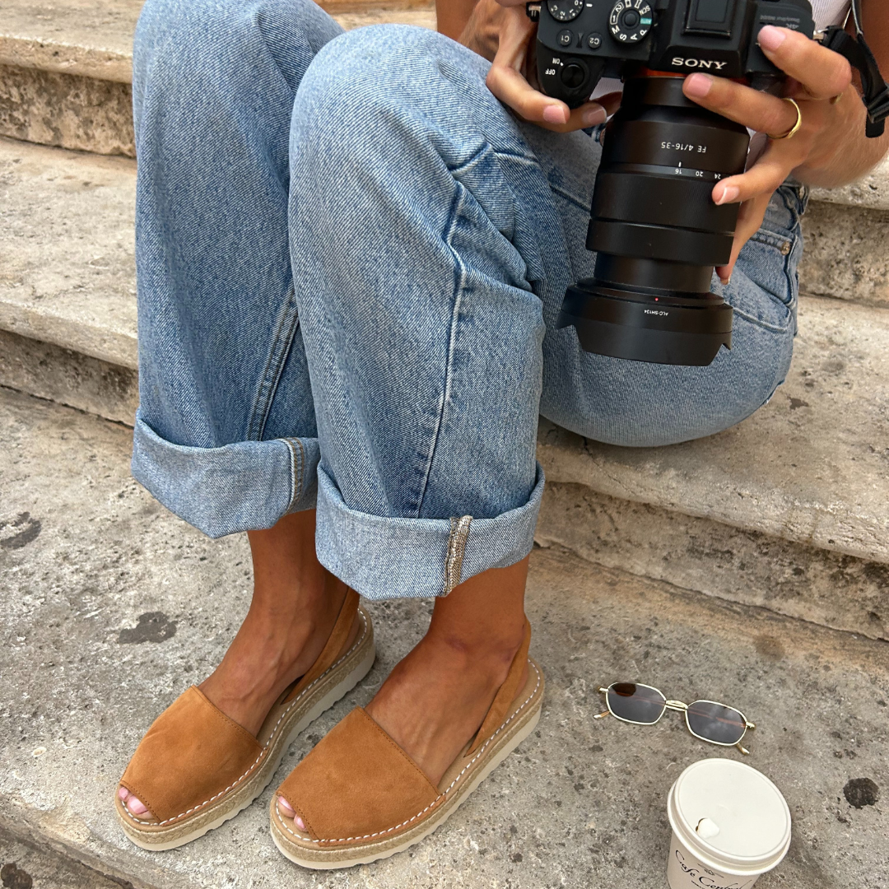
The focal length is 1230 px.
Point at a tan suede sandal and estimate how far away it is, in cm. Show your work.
Pixel: (390, 784)
Opposite edges: (276, 844), (542, 698)
Apparent span = sqrt((542 - 276)^2 + (844 - 698)^2) = 303 px
Real span ≈ 21.6 cm
Distance from the camera = focal length * real span / apparent span = 1230 * 21.6 / 303 = 87.7 cm
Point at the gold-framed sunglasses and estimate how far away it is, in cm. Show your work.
Pixel: (696, 714)
Opposite edges: (600, 691), (753, 728)
Apparent span = sqrt((753 - 600)^2 + (728 - 691)^2) = 157 px
Real span ≈ 12.4 cm
Distance from the camera = focal length * real span / apparent span = 1230 * 12.4 / 157 = 97.1 cm
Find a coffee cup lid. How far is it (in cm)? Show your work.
Pixel: (730, 816)
Opposite edges: (677, 778), (784, 855)
Apparent span = sqrt((784 - 677)^2 + (855 - 778)^2) = 132 px
Real span ≈ 8.6 cm
Distance from the camera = focal length * real span / apparent span = 1230 * 8.6 / 132 = 80.1 cm
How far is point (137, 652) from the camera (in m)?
1.026
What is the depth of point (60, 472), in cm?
123.8
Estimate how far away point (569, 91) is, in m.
0.754
